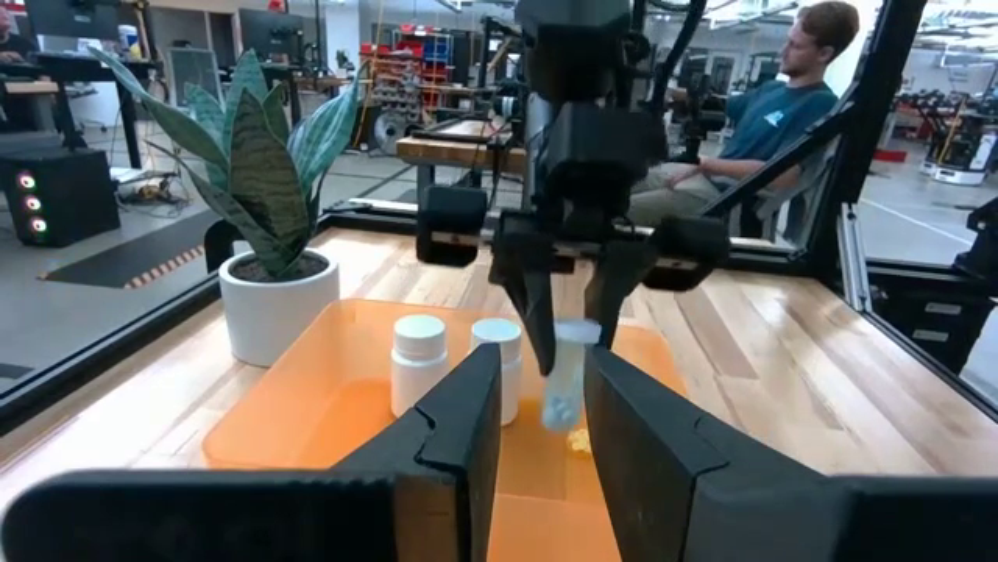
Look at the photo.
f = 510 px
With respect to the fingers, the white pill bottle at (568, 372) is located on the right.
Projected onto the approach axis, the distance from the fingertips to the white pill bottle at (568, 372) comes to 153 millimetres.
